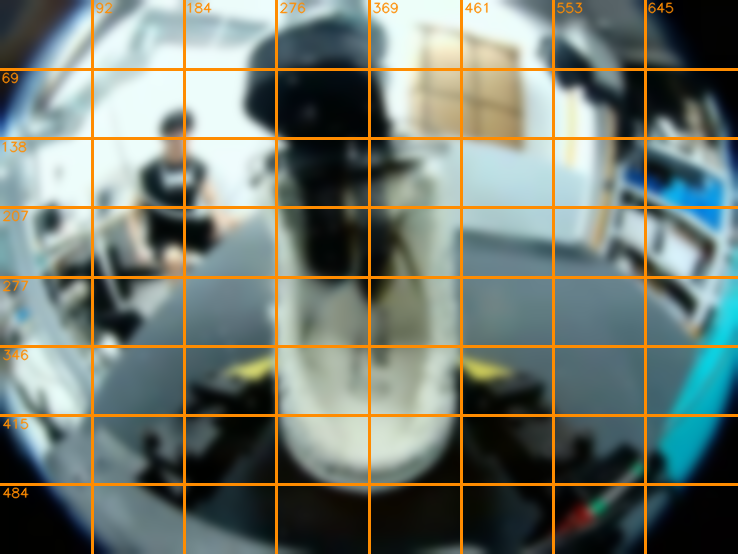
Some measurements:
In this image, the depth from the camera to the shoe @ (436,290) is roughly 9 cm.
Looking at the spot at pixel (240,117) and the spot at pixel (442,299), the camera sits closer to the spot at pixel (442,299).
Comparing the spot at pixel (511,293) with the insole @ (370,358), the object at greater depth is the spot at pixel (511,293).
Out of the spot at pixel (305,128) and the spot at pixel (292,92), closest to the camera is the spot at pixel (292,92).
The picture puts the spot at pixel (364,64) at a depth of 8 cm.
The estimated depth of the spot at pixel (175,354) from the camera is 13 cm.
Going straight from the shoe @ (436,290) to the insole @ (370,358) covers 4 cm.
